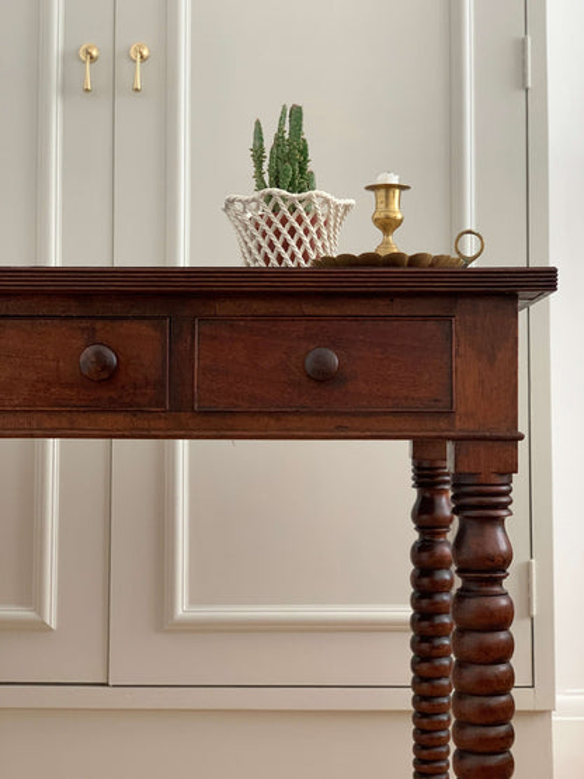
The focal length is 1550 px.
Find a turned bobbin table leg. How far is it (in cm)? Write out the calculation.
Location: (483, 619)
Opposite edges: (483, 454), (483, 776)
Size in the image = 776 - 454 = 322 px
Physical size ~ 35.4 cm
Depth = focal length * physical size / size in the image = 1550 * 35.4 / 322 = 170.4 cm
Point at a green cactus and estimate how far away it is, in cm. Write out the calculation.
Location: (284, 155)
Opposite edges: (284, 105), (287, 191)
Size in the image = sqrt((287 - 284)**2 + (191 - 105)**2) = 86 px
Physical size ~ 11.2 cm
Depth = focal length * physical size / size in the image = 1550 * 11.2 / 86 = 201.9 cm
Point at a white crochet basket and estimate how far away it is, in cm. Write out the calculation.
Location: (287, 226)
Opposite edges: (235, 228), (341, 223)
Size in the image = sqrt((341 - 235)**2 + (228 - 223)**2) = 106 px
Physical size ~ 13.3 cm
Depth = focal length * physical size / size in the image = 1550 * 13.3 / 106 = 194.5 cm
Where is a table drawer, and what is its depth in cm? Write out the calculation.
Location: (333, 365)
Opposite edges: (195, 365), (451, 362)
Size in the image = sqrt((451 - 195)**2 + (365 - 362)**2) = 256 px
Physical size ~ 28.7 cm
Depth = focal length * physical size / size in the image = 1550 * 28.7 / 256 = 173.8 cm
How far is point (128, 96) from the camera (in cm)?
246.4
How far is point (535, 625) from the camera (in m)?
2.419
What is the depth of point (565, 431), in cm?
261.6
